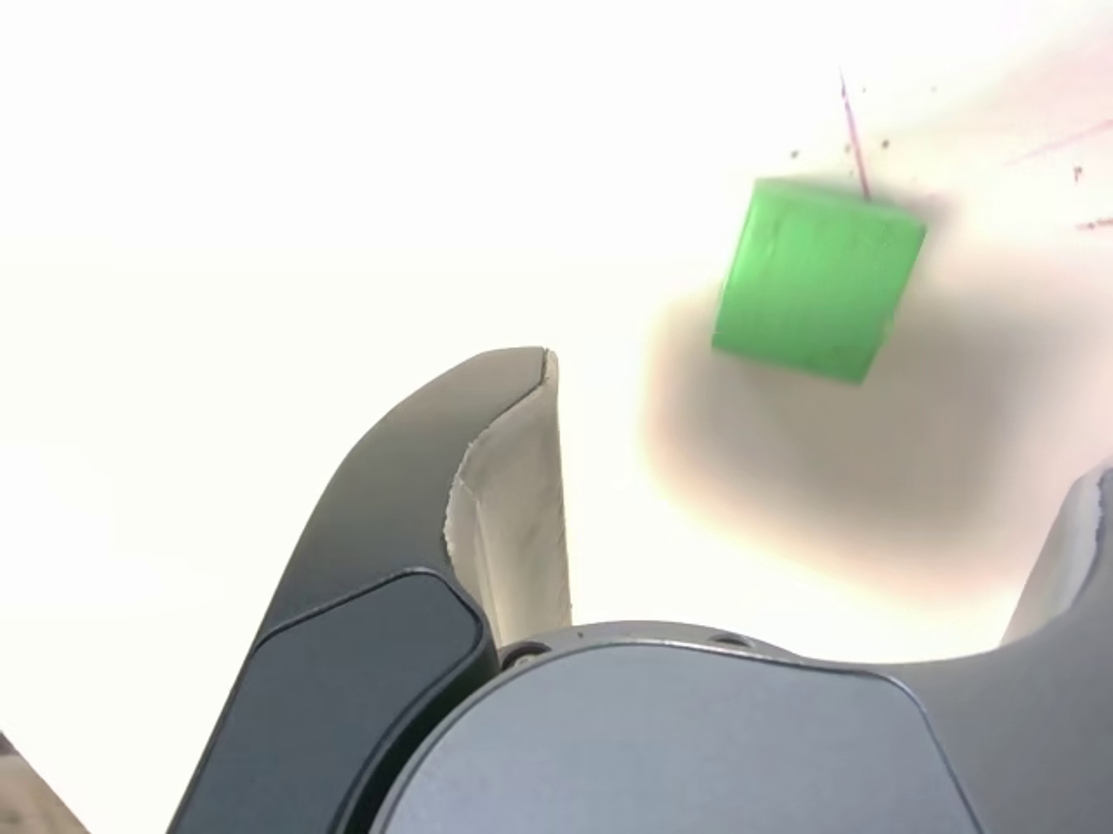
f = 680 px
The camera sees the green cube at column 818, row 282 at a depth of 16.2 cm.
The width across the green cube at column 818, row 282 works out to 3.9 cm.
